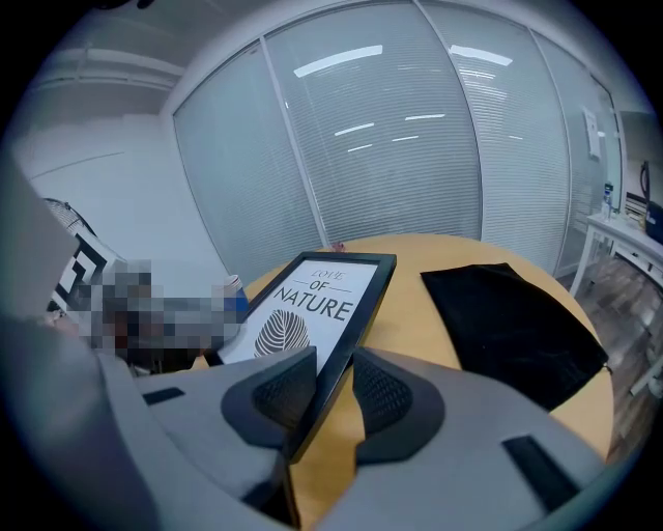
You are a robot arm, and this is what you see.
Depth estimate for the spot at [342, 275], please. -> Maybe 168 mm.
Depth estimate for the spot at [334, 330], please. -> Maybe 129 mm.
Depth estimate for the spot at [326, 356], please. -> Maybe 117 mm.
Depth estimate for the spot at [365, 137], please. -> Maybe 743 mm.
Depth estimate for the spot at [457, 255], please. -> Maybe 403 mm.
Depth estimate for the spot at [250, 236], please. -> Maybe 1182 mm.
